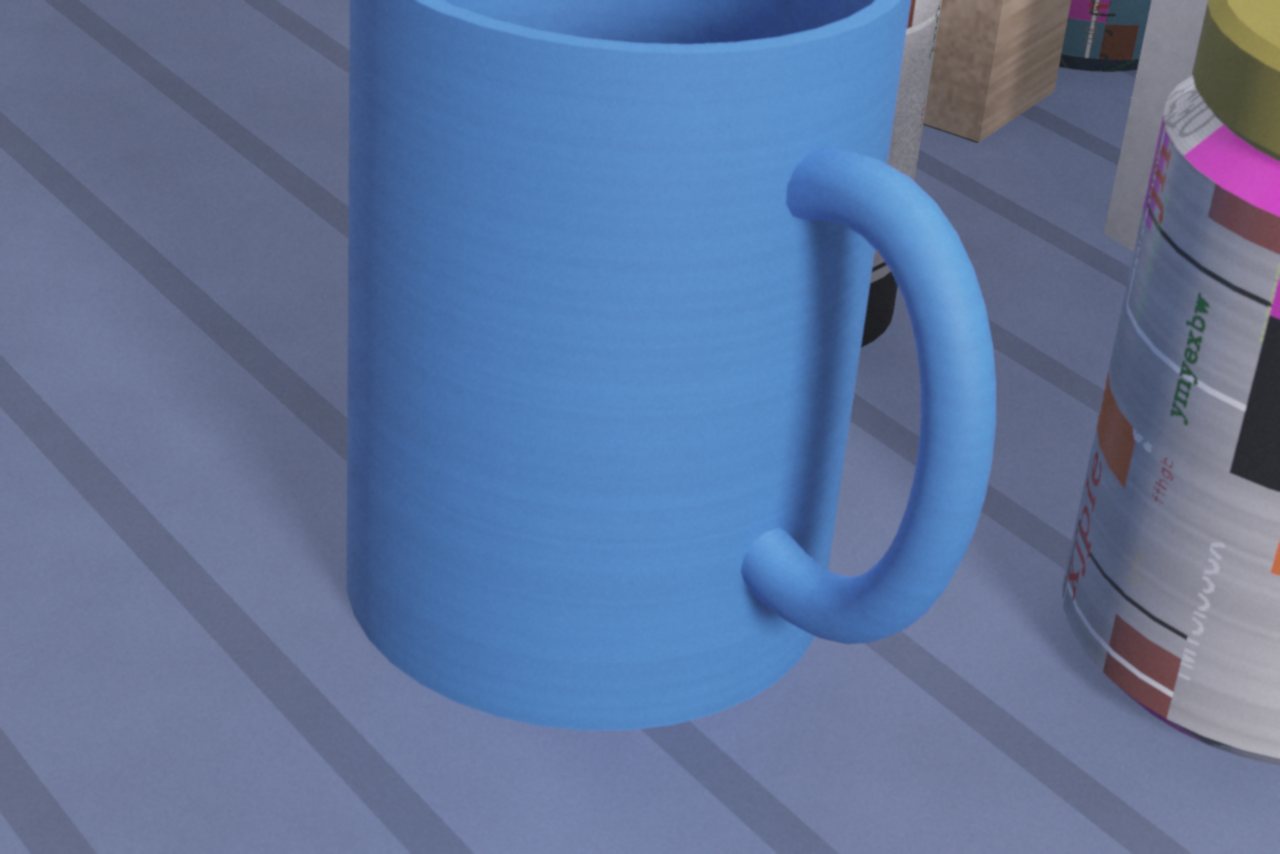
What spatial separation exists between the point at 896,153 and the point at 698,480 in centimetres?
13.0

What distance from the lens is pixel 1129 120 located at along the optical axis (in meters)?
0.494

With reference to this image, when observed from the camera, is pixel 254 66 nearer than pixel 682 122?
No

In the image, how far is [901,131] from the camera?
434mm

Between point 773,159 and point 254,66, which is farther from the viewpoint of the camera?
point 254,66

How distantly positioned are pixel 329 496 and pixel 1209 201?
163mm

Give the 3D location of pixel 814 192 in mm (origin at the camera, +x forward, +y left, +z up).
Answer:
(304, -23, 32)

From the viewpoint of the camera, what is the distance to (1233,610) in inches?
13.28

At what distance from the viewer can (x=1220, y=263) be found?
31.8 cm

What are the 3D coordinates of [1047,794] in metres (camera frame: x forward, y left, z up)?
(0.345, -0.062, -0.056)

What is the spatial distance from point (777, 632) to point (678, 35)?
99mm

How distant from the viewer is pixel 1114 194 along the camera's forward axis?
503mm

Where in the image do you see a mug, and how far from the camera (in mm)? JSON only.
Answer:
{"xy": [636, 347], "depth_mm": 313}

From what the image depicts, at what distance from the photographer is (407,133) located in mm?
310

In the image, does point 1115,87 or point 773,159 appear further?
point 1115,87

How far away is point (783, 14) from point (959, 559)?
0.098m

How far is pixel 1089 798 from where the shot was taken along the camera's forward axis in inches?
13.56

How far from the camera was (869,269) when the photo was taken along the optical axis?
34.0 cm
